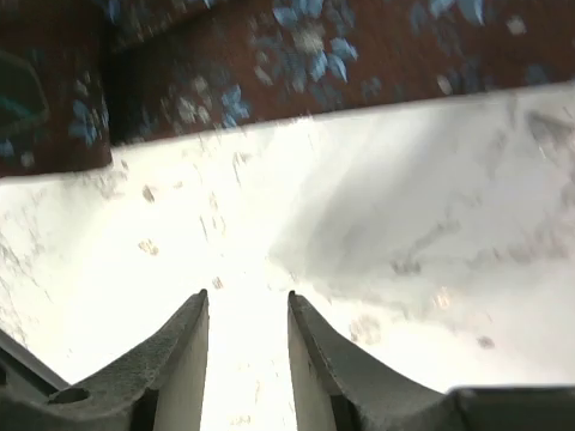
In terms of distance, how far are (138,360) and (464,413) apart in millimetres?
69

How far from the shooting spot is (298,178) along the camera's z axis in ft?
0.486

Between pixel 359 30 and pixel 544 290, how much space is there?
0.085 m

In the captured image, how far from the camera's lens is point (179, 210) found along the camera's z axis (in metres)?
0.174

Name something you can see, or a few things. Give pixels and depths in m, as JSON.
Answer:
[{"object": "bare marble table", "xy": [411, 190], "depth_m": 0.135}]

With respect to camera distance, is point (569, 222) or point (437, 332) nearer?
point (569, 222)

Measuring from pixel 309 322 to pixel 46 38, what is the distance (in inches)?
4.26

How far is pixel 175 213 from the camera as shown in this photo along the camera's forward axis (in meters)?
0.176

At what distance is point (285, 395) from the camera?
192 mm

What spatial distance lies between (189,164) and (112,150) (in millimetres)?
36

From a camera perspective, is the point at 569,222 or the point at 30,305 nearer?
the point at 569,222

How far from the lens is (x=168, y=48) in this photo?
143 millimetres

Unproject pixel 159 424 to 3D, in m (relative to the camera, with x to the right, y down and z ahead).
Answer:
(-0.019, 0.032, 0.068)

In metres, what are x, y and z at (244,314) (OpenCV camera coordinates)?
(-0.017, 0.039, 0.182)

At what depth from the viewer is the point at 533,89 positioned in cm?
11.3

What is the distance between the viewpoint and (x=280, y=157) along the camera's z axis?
0.484ft

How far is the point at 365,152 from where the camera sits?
136 millimetres

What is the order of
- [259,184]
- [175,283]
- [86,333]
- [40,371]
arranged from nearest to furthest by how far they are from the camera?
[259,184]
[175,283]
[86,333]
[40,371]
